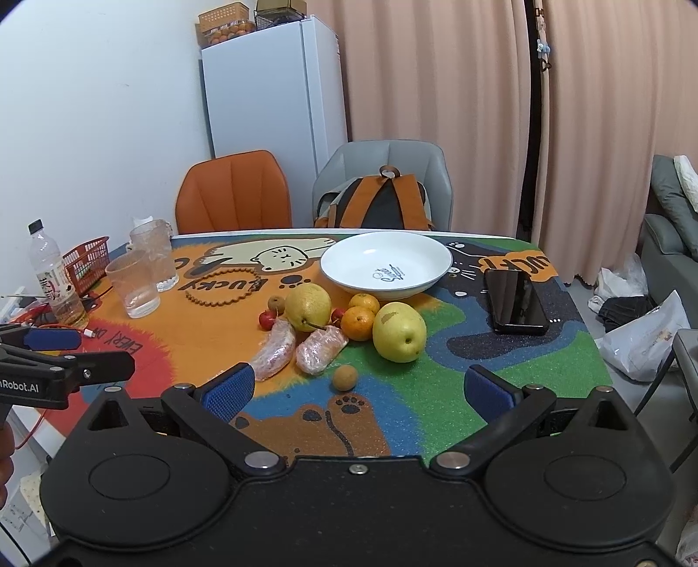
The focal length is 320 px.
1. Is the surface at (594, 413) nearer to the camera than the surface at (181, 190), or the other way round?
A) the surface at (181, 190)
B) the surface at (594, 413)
B
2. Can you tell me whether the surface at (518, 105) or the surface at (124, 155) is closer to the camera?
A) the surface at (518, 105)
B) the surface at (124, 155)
B
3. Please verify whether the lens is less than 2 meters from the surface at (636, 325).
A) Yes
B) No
A
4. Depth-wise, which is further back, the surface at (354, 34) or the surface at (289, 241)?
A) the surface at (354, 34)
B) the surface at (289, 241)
A
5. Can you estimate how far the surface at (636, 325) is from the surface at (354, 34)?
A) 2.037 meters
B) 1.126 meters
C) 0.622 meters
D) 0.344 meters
A
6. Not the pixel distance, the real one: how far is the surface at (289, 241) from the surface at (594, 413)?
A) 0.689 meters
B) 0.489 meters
A
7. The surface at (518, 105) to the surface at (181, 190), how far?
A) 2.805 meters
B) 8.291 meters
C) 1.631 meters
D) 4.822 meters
C
